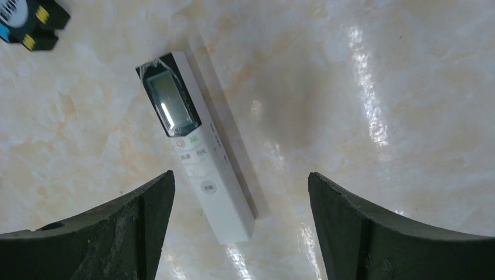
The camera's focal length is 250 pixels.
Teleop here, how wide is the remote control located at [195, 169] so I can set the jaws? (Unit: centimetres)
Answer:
For the remote control located at [195, 169], the width is 3.2 centimetres.
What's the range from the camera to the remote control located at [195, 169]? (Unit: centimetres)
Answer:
Looking through the camera, the remote control located at [195, 169] is about 18.6 centimetres away.
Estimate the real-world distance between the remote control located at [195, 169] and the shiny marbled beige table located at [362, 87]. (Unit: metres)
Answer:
The 3D distance between the remote control located at [195, 169] and the shiny marbled beige table located at [362, 87] comes to 0.129 metres.
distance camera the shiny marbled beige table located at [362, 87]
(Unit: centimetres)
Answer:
The shiny marbled beige table located at [362, 87] sits 16.8 centimetres from the camera.
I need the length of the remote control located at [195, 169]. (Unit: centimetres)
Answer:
The estimate for the length of the remote control located at [195, 169] is 14.9 centimetres.
